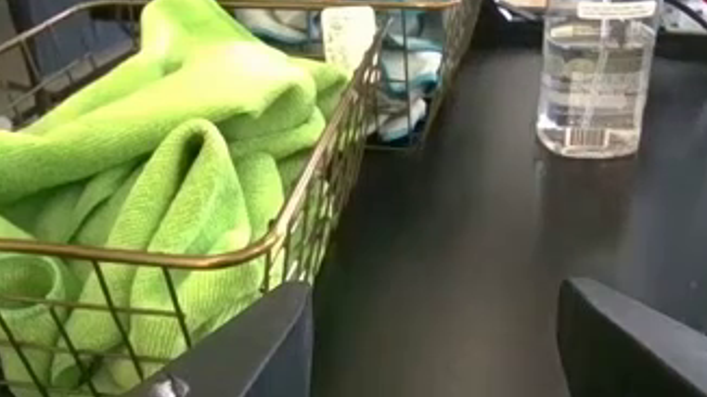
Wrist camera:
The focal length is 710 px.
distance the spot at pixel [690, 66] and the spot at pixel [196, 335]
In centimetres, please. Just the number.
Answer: 59.3
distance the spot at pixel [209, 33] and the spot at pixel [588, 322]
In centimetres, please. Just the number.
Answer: 38.5
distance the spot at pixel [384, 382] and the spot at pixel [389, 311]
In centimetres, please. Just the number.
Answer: 5.3
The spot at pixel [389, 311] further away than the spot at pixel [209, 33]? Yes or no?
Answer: No
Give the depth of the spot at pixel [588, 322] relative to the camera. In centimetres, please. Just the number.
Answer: 9.5
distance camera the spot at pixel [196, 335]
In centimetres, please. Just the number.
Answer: 27.7
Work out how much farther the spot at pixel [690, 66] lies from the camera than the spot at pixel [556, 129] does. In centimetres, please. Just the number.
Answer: 15.6
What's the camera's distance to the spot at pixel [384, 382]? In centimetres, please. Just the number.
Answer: 33.6
